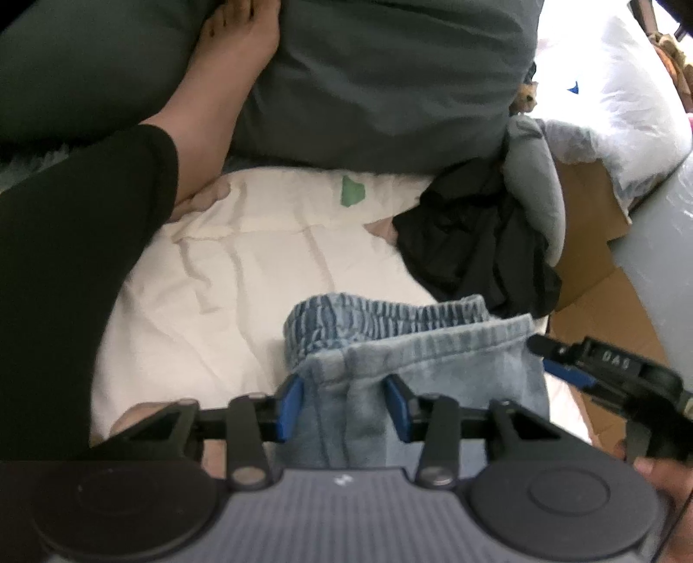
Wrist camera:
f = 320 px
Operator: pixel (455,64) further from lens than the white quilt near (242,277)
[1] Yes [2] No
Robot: 1
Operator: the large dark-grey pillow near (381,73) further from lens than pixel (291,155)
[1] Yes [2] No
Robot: 2
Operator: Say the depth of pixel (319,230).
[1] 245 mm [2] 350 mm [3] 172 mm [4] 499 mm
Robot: 2
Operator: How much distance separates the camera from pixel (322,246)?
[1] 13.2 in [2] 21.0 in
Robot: 1
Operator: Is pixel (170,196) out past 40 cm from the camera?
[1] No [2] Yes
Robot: 1
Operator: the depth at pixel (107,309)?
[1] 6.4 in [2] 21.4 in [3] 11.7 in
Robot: 1
